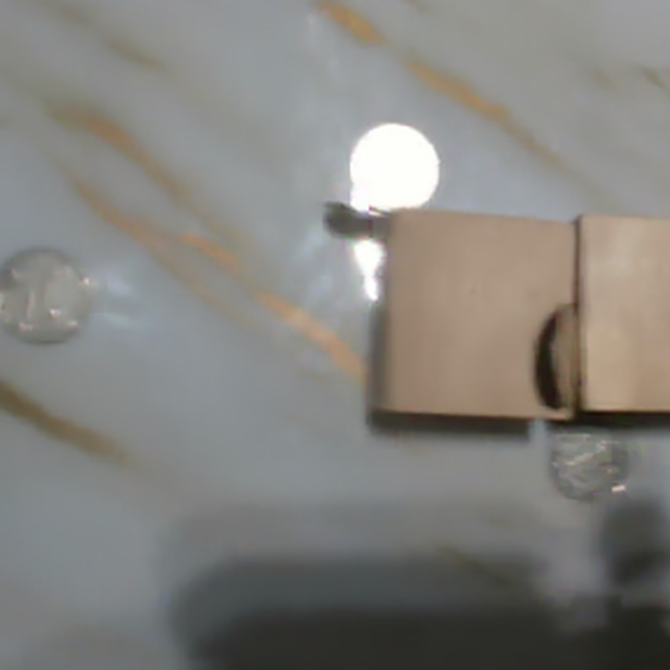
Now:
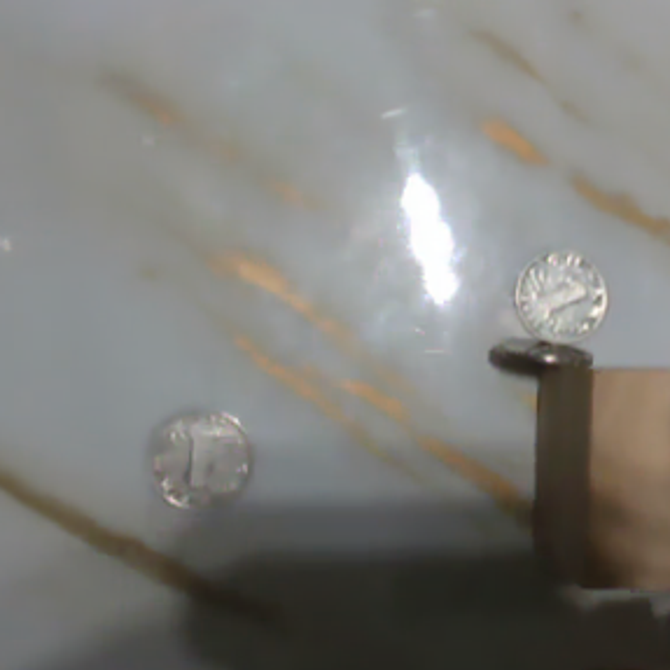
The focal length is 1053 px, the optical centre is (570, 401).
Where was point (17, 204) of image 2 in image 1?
out of view
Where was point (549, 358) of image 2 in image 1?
[375, 214]
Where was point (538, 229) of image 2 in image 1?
[375, 105]
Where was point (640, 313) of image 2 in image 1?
[472, 190]
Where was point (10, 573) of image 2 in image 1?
out of view
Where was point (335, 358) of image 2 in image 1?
[173, 211]
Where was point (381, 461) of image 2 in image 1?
[215, 311]
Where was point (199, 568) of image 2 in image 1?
[34, 400]
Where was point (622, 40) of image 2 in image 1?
out of view
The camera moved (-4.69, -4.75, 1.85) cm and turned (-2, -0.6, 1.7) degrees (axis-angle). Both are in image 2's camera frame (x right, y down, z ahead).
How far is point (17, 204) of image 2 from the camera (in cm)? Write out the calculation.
Match in image 1: out of view, so can't triangulate
Estimated depth: about 25.4 cm
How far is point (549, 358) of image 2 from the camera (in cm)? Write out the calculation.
Match in image 1: (375, 214)
Lens distortion: small
Without the rotation = (375, 214) rotated by (2, 0.6, -1.7) degrees = (379, 182)
Disparity in y = 182 - 358 = -176 px
Pixels from centre = 182 - 401 = -219 px
Depth = (focal length * move down - pixels from centre * move ahead) / disparity = (1053 * (-4.75) - (-219) * 1.85) / (-176) = (-5001.75 - (-405.15)) / (-176) = -4596.6 / (-176) = 26.1 cm
